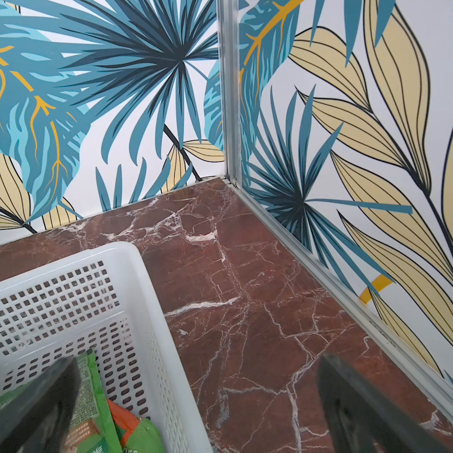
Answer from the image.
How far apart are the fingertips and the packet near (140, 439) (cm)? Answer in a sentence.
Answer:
It measures 24.3 cm.
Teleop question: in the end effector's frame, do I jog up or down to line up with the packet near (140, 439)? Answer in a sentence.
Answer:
The gripper should go down.
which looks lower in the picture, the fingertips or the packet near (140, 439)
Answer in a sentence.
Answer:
The packet near (140, 439) is lower in the picture.
